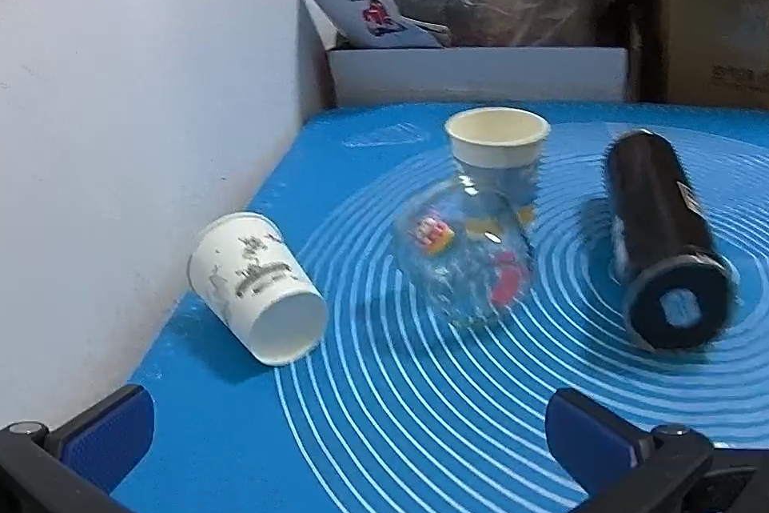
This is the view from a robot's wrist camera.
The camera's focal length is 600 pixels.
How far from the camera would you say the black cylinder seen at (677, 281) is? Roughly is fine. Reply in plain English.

Somewhere near 11 in.

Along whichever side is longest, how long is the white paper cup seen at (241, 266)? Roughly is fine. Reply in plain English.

Maybe 4 in.

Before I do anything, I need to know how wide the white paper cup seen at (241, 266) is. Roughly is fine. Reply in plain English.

Somewhere near 2 in.

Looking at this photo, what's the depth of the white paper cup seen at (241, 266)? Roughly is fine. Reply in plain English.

It's about 13 in away.

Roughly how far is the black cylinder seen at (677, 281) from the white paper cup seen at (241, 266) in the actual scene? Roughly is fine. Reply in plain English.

I get 9 in.

